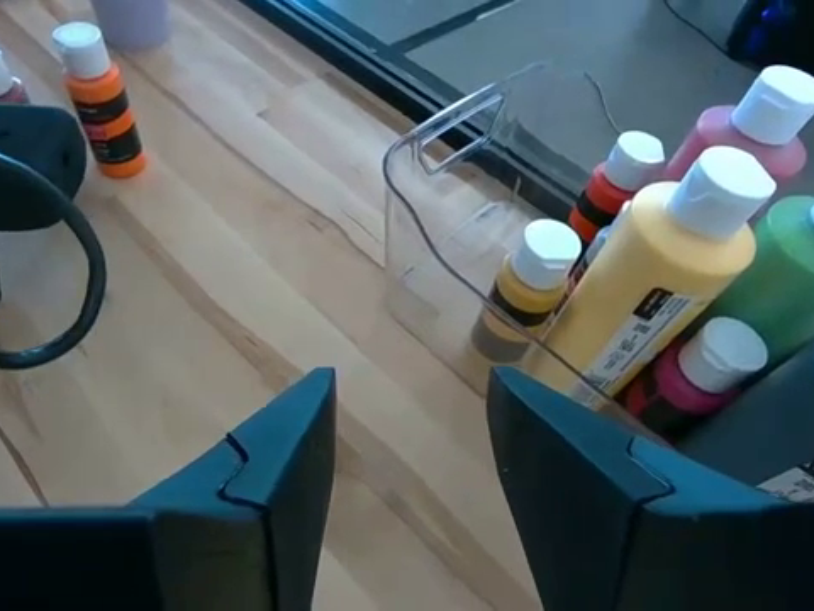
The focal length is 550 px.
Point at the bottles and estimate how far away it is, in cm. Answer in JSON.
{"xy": [672, 255], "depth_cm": 20.7}
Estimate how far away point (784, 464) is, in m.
0.200
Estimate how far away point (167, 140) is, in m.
0.421
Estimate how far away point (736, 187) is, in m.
0.190
